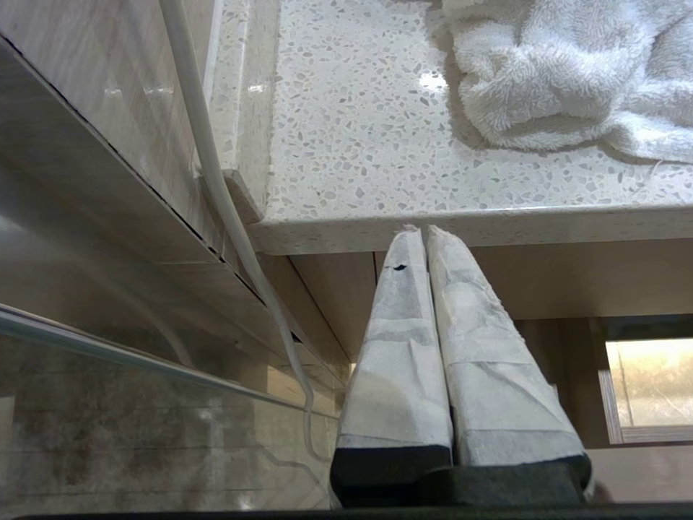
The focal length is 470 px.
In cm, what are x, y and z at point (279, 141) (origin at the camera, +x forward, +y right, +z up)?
(28.5, -4.0, 6.9)

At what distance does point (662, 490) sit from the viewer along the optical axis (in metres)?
0.566

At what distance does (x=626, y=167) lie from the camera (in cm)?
24.4

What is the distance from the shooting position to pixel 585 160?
250 millimetres

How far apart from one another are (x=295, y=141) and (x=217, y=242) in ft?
0.255

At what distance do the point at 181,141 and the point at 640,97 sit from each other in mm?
236

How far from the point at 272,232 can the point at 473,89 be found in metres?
0.138

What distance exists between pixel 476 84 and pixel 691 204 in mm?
129

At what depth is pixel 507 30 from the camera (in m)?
0.262

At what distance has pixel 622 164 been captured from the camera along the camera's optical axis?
0.245 metres

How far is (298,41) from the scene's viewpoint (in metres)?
0.308

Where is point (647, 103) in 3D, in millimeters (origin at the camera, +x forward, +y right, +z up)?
(244, 161, 84)

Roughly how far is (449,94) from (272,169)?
0.370 ft

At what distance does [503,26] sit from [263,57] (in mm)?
140

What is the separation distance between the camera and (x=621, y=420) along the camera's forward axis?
0.592 m

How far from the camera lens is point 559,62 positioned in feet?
0.777

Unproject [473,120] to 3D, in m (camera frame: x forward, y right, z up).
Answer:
(0.259, 0.070, 0.077)

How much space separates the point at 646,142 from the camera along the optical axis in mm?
239
